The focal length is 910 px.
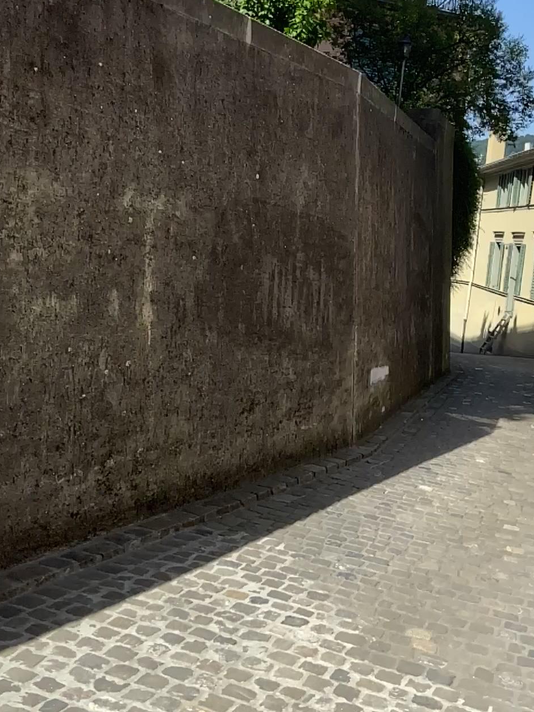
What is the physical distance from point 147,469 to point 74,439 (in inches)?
22.5

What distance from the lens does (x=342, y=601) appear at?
12.3ft

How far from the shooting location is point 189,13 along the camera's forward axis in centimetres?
460

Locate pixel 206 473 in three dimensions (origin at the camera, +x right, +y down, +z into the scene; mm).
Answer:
(-317, 623, 4916)

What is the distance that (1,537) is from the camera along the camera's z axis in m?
3.63

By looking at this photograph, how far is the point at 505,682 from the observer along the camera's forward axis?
127 inches

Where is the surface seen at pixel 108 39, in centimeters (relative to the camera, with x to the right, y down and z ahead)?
(-70, -140, 397)

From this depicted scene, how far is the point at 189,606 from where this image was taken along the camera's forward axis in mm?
3521

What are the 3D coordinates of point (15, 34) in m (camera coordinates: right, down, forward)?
(-0.97, -1.23, 3.47)

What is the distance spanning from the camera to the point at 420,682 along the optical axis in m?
3.13

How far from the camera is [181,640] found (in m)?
3.22

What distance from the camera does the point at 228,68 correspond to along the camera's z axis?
4900mm

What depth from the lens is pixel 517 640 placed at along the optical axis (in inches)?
141

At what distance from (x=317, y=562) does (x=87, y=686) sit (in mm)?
1541
